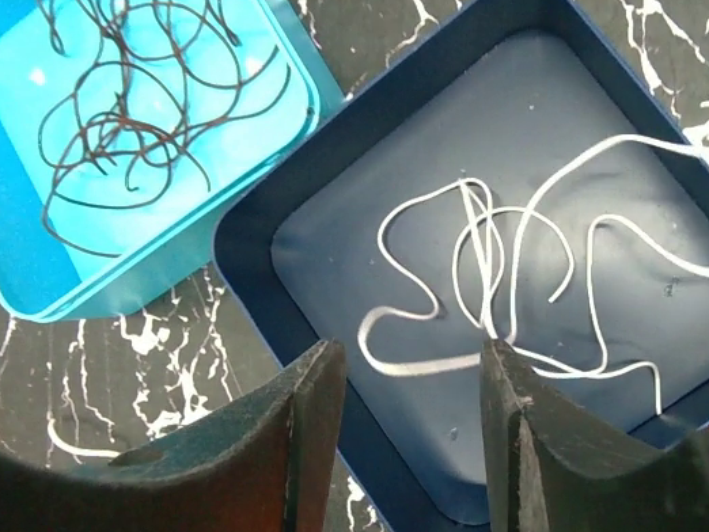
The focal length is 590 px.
Since the dark blue bin at (516, 86) won't move, the teal bin at (80, 261) must go to the right in the image to meet it.
the on-screen vertical direction for getting the teal bin at (80, 261) to the dark blue bin at (516, 86) is up
